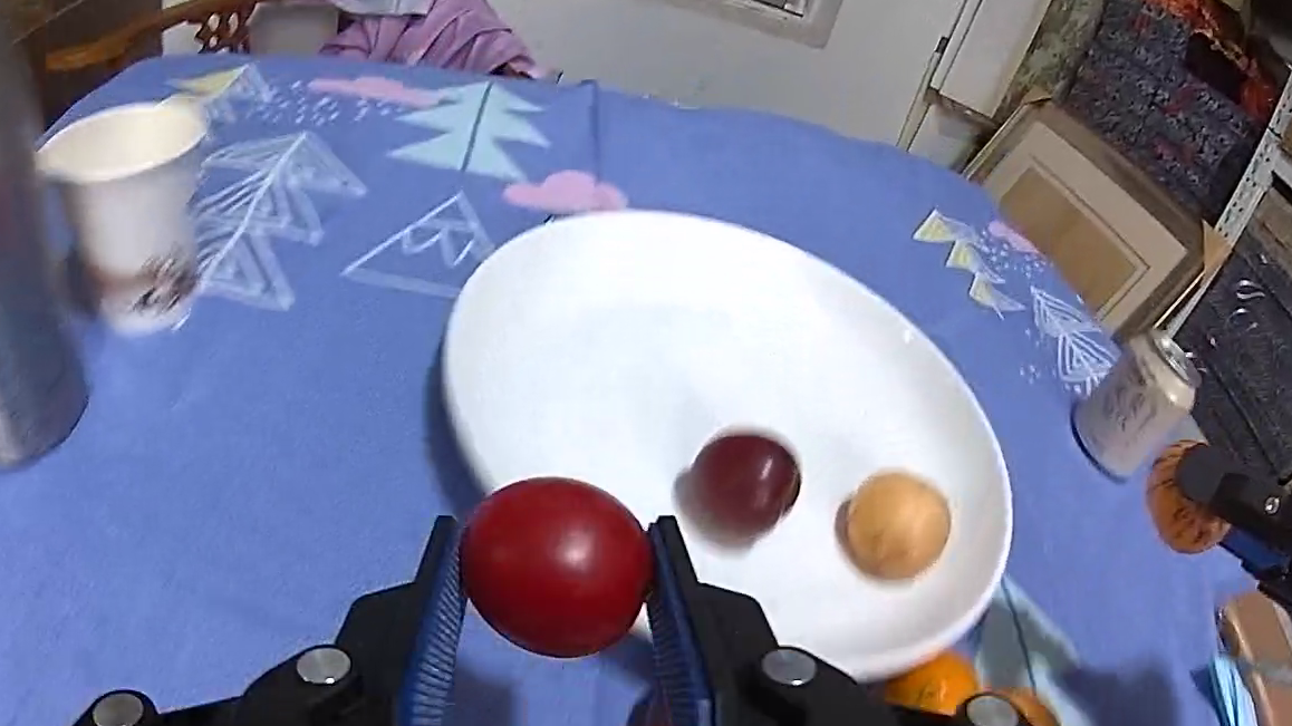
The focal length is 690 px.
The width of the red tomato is 31 millimeters.
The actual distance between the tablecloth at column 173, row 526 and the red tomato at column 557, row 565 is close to 170 millimeters.
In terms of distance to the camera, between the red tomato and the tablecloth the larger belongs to the tablecloth.
